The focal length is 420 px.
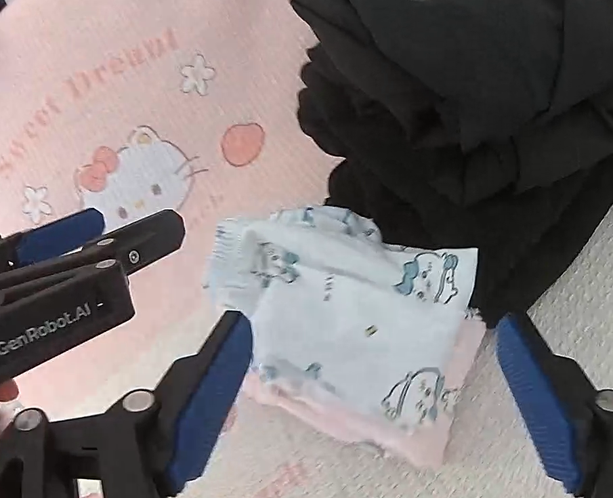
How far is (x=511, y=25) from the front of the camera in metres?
0.160

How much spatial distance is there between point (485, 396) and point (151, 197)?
1.605 feet

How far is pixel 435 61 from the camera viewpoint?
0.608 feet

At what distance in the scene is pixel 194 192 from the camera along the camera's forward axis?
576 mm

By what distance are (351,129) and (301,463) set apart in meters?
0.254

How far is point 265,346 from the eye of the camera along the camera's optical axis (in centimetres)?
25.2

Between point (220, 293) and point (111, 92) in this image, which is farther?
point (111, 92)

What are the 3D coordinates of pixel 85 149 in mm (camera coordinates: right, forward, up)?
(-323, 535, 130)

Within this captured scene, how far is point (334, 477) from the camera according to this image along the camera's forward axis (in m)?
0.272

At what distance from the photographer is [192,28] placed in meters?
0.503

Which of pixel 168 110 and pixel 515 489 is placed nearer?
pixel 515 489

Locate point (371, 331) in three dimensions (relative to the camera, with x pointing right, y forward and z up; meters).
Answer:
(0.035, 0.227, -0.046)

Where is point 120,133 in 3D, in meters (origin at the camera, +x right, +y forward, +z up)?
(-0.268, 0.539, 0.152)

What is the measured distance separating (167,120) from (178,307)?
254 mm

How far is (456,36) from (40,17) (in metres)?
0.586

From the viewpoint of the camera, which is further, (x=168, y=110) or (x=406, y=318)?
(x=168, y=110)

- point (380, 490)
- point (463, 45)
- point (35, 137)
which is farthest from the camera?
point (35, 137)

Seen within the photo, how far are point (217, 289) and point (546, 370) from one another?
22.3 centimetres

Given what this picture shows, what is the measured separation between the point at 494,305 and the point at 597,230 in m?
0.117

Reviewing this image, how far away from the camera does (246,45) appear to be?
20.42 inches

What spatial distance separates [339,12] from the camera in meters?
0.222

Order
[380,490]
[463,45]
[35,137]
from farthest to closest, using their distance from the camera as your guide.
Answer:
[35,137] → [380,490] → [463,45]

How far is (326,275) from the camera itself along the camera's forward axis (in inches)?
9.90
